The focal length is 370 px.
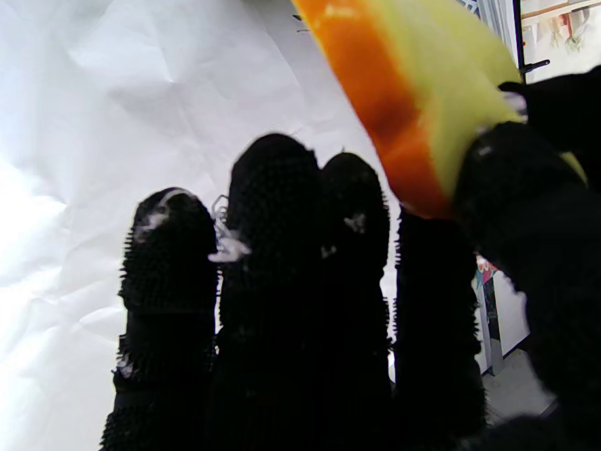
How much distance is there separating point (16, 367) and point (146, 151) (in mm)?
430

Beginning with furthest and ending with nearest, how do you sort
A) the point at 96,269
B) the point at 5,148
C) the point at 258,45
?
1. the point at 258,45
2. the point at 96,269
3. the point at 5,148

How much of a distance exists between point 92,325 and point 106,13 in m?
0.57

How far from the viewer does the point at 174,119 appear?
76.9cm

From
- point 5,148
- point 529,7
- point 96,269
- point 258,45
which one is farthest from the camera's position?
point 529,7

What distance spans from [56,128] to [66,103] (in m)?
0.05

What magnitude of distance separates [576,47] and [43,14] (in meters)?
2.84

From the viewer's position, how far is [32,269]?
674 millimetres

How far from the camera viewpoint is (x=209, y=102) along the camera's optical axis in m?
0.79

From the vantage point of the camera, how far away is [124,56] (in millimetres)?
739

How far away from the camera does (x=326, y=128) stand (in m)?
0.86

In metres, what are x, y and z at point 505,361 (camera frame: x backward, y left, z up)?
(-2.266, -1.327, -0.880)

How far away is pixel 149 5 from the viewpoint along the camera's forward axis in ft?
2.44

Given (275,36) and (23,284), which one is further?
(275,36)

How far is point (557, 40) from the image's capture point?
216.6cm

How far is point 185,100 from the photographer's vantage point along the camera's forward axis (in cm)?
77.7

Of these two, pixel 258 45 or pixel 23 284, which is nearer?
pixel 23 284

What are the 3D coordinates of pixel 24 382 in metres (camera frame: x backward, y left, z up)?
(-0.661, 0.462, -0.266)

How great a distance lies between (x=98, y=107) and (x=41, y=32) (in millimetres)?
139

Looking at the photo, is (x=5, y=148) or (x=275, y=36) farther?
(x=275, y=36)

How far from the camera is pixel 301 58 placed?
85.0 cm

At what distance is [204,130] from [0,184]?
1.130 ft

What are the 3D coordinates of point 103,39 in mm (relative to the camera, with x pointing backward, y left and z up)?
(-723, 361, 345)
